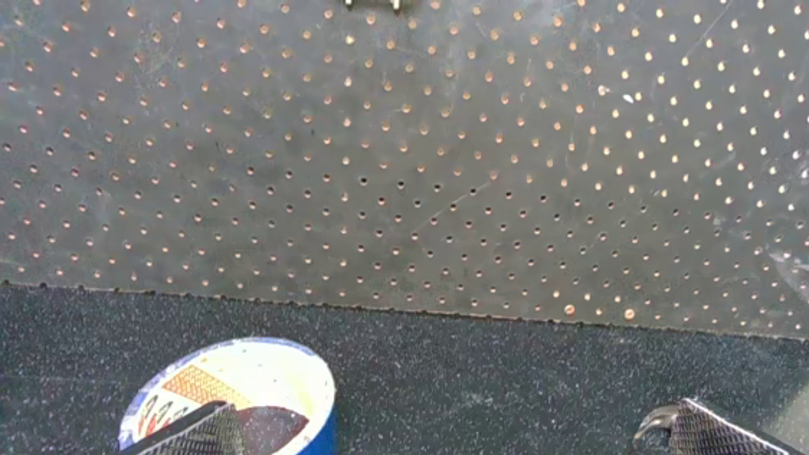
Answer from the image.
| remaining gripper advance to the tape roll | 0.122 m |
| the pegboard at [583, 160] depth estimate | 0.320 m |
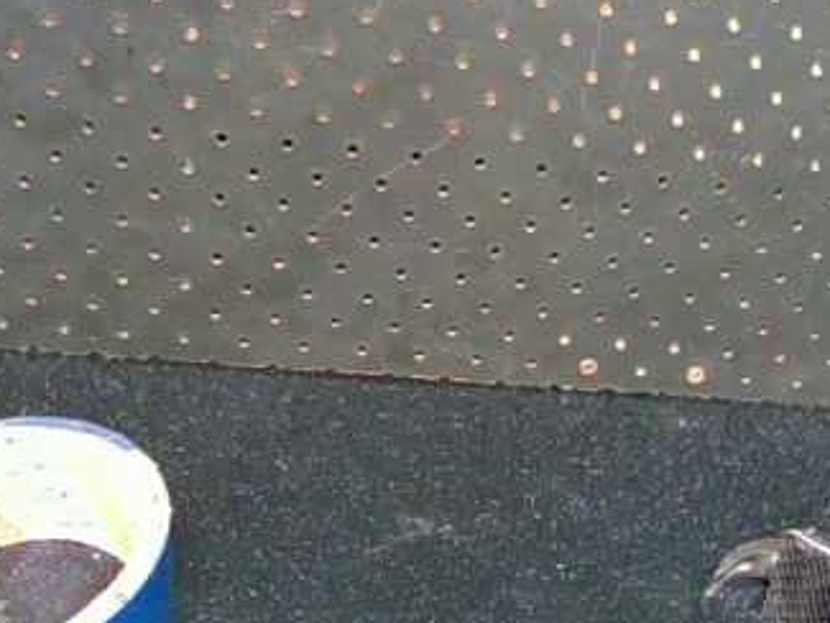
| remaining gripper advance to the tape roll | 0.122 m |
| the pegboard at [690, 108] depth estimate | 0.320 m |
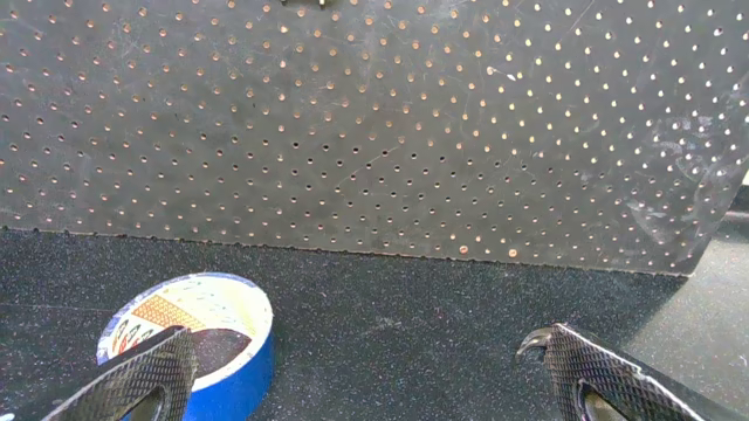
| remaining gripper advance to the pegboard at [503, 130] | 0.244 m |
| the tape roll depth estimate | 0.256 m |
